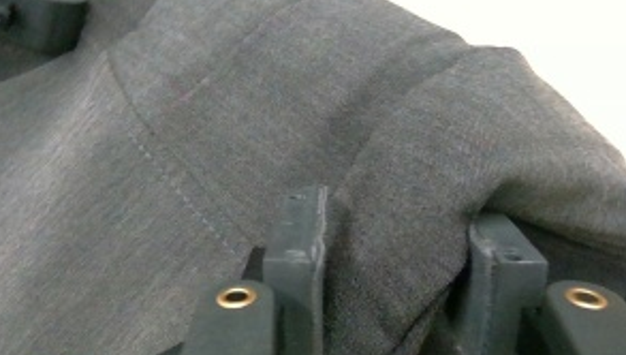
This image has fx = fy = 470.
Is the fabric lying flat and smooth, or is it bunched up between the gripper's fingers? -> It is bunched up and folded between the gripper's fingers.
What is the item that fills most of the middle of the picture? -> It is a piece of grey fabric with stitched seams, possibly a garment.
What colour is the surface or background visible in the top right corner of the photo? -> Plain white
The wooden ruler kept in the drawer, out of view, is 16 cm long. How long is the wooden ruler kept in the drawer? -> 16 cm
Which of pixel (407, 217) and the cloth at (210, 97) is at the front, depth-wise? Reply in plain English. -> It looks like pixel (407, 217) is nearer.
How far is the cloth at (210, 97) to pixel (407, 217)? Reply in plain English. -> About 0.070 m apart.
